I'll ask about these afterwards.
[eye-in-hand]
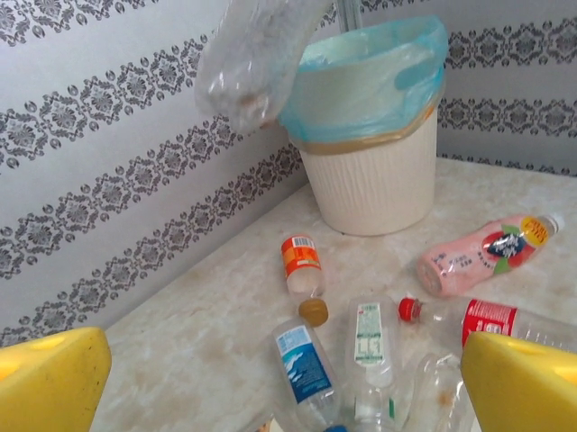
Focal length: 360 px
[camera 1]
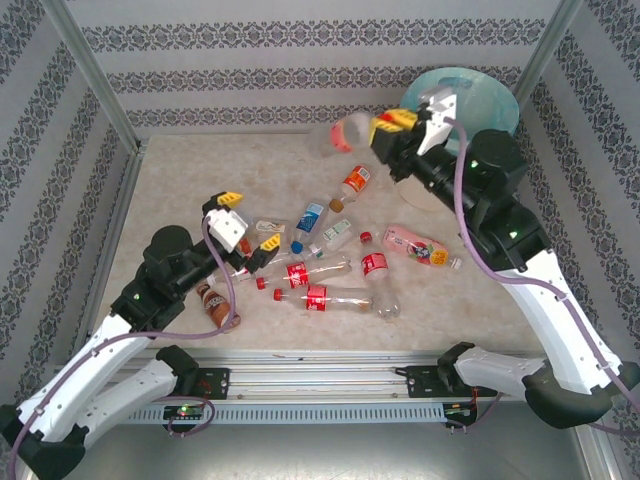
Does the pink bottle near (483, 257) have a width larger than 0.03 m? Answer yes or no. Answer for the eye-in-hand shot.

yes

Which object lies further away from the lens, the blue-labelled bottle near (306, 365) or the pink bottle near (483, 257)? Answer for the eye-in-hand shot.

the pink bottle

